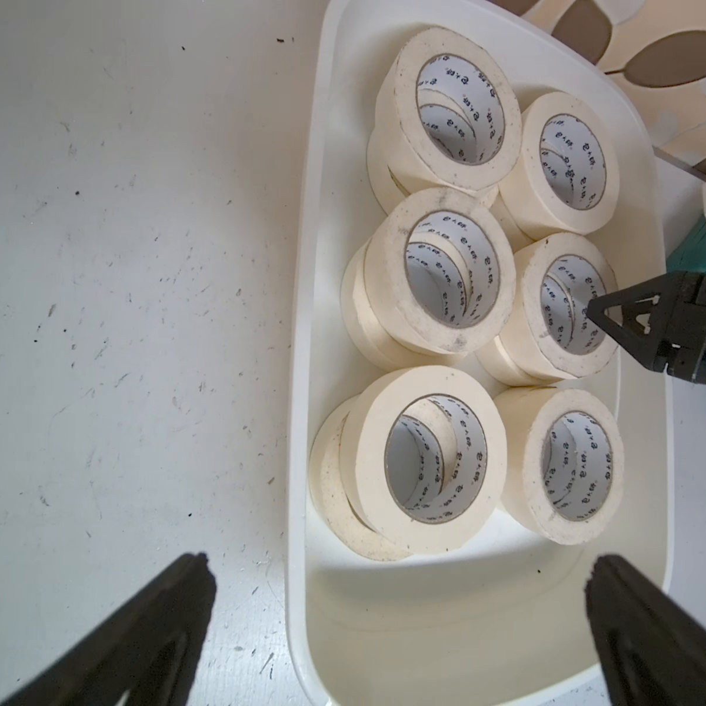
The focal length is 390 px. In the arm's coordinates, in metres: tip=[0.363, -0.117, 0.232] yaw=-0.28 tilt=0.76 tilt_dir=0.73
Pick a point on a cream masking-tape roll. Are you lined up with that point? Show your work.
Cream masking-tape roll: at (586, 481)
Going straight down, the gripper lands at: (293, 488)
Error right in the picture ~ 0.263 m
Error up in the picture ~ -0.019 m
Picture right, in the arm's axes = (cos(yaw), sin(yaw)) = (cos(-0.28), sin(-0.28)) = (0.961, -0.276)
Picture up, in the arm's axes = (-sin(yaw), cos(yaw)) = (0.276, 0.961)
Move = error right * picture right + error up * picture up = 0.263 * (0.961, -0.276) + (-0.019) * (0.276, 0.961) = (0.247, -0.091) m
Goal = tip + move = (0.363, -0.117) + (0.247, -0.091) = (0.610, -0.208) m
Distance to move = sqrt(0.247**2 + (-0.091)**2) = 0.263 m
Lined up (within 0.02 m)? 0.263 >= 0.02, so no
